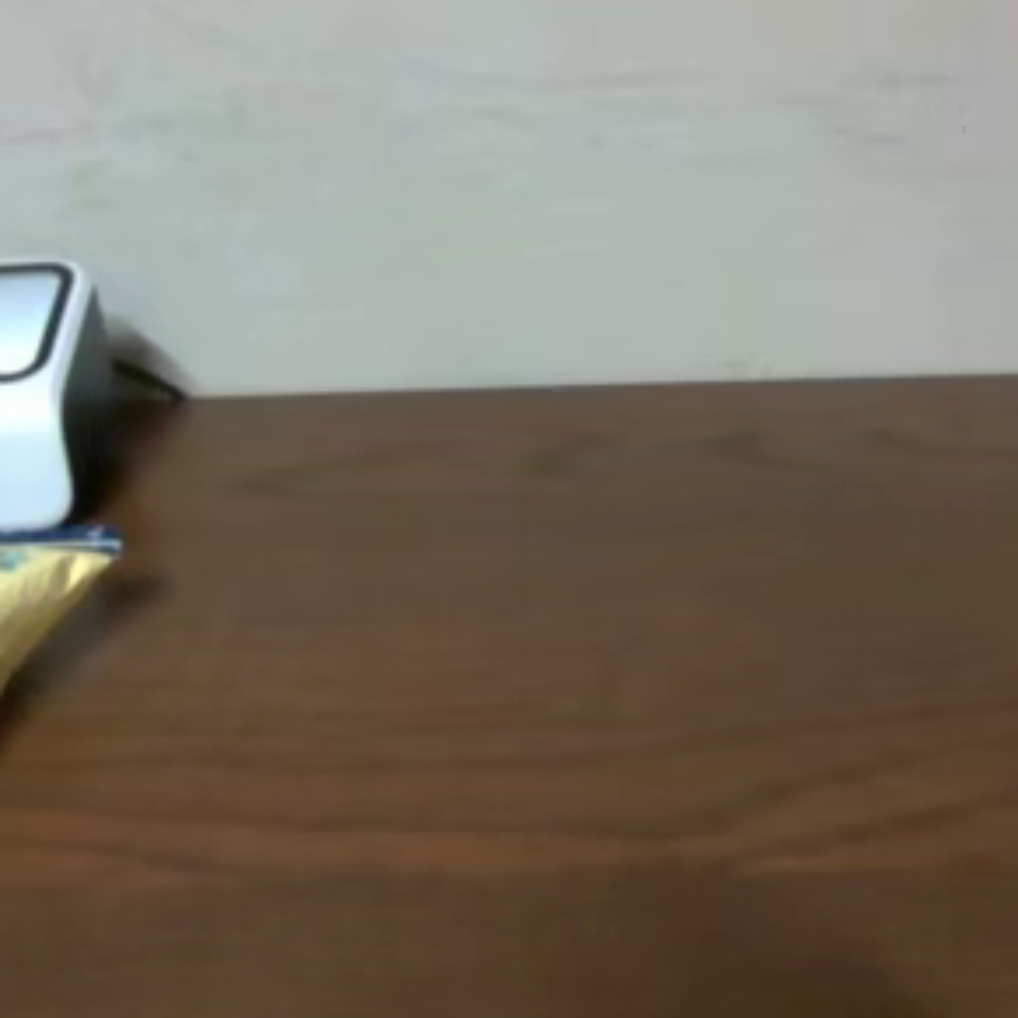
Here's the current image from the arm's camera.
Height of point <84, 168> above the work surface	12.2 centimetres
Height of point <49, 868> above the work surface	0.0 centimetres
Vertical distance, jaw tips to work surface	16.1 centimetres
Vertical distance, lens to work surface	24.0 centimetres
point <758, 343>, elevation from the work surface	2.1 centimetres
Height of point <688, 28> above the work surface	17.5 centimetres
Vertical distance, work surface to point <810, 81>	15.0 centimetres
